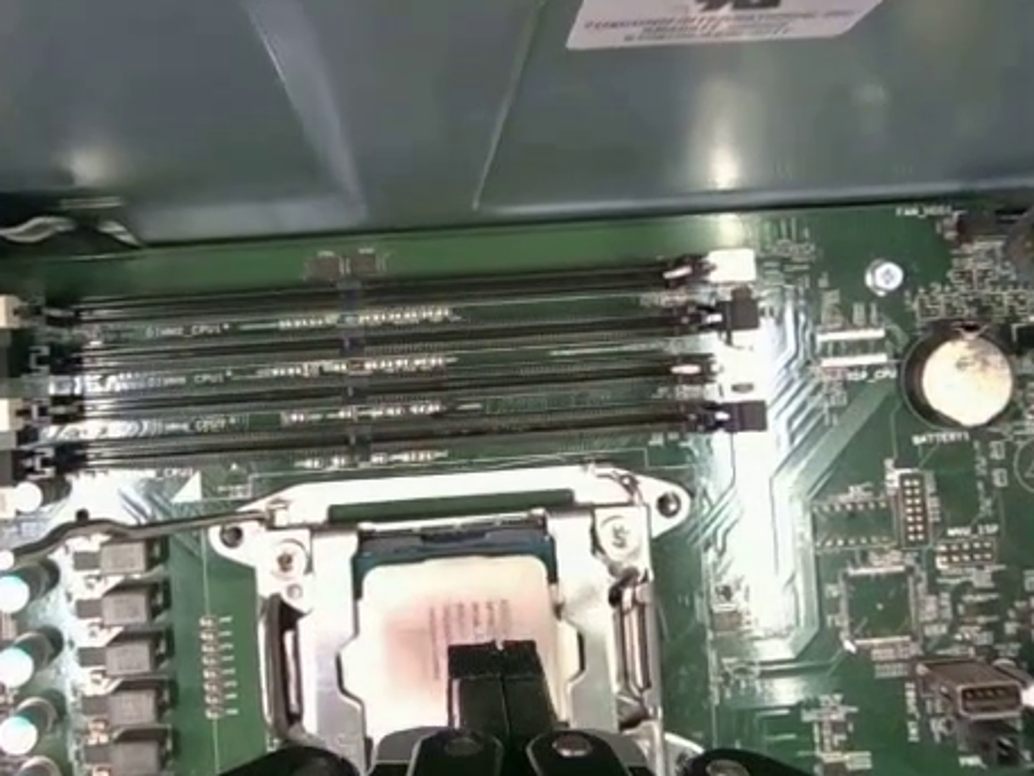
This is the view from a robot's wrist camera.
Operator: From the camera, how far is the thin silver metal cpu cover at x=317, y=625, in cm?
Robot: The thin silver metal cpu cover at x=317, y=625 has a depth from the camera of 19cm.
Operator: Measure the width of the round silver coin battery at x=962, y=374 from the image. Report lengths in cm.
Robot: A grasp on the round silver coin battery at x=962, y=374 requires a jaw opening of about 2cm.
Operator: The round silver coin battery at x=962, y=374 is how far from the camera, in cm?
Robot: Looking through the camera, the round silver coin battery at x=962, y=374 is about 19cm away.
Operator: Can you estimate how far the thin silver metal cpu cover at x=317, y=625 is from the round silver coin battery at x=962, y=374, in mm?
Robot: The round silver coin battery at x=962, y=374 and the thin silver metal cpu cover at x=317, y=625 are 147mm apart.
